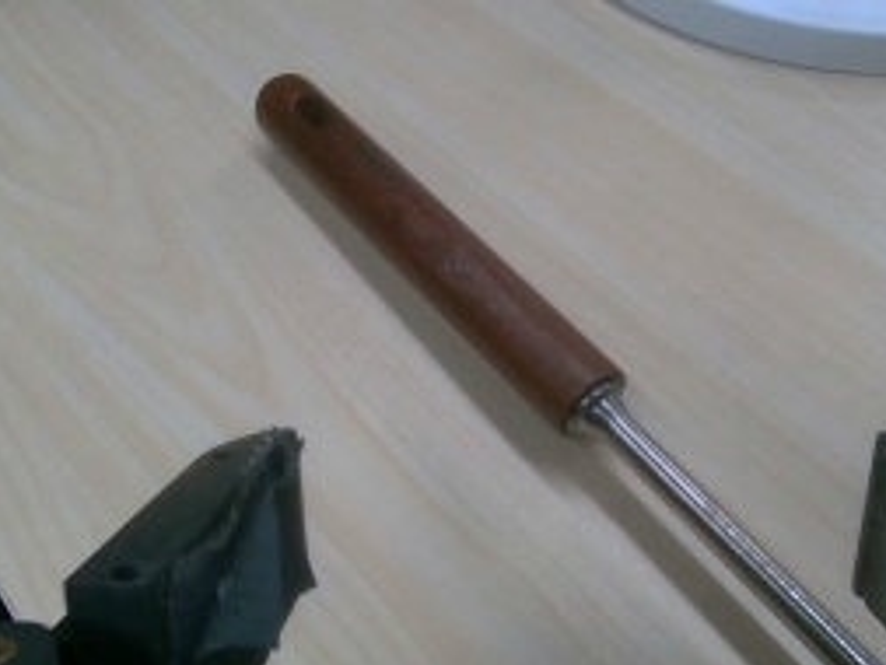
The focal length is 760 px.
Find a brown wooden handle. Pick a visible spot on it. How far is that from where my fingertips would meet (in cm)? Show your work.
Where the fingertips would meet: at (570, 464), depth ~ 11.2 cm
Brown wooden handle: at (534, 344), depth ~ 14.5 cm
Ahead = object depth - fingertip depth = 14.5 - 11.2 = 3.3 cm
Right of the fingertips ~ -0.4 cm
Down from the fingertips ~ -2.1 cm
Distance = sqrt(ahead**2 + right**2 + down**2) = sqrt(3.3**2 + (-0.4)**2 + (-2.1)**2) = 3.9 cm
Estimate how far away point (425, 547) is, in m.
0.15
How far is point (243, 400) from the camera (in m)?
0.16
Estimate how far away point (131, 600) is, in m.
0.06
